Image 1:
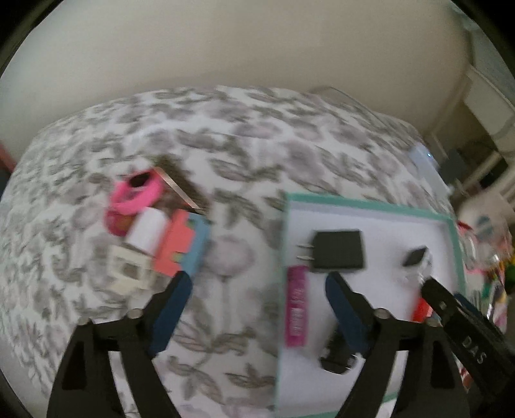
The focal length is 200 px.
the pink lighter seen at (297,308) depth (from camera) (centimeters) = 17
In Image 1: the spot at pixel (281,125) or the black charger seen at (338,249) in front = black charger seen at (338,249)
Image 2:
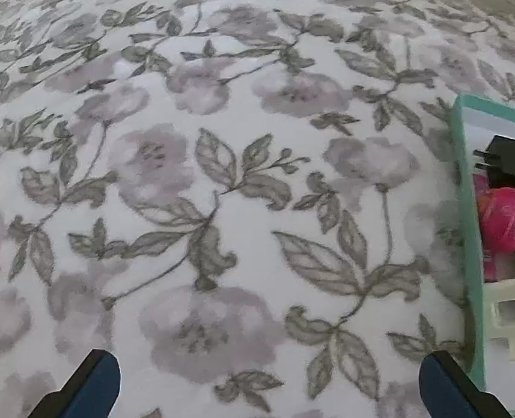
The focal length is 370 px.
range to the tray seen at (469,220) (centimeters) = 21
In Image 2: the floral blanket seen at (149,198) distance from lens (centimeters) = 24
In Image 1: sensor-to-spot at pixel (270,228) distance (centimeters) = 21
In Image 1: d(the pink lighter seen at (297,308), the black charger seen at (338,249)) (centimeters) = 7
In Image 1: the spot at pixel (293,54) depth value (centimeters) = 29
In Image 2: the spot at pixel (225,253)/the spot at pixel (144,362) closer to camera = spot at pixel (144,362)
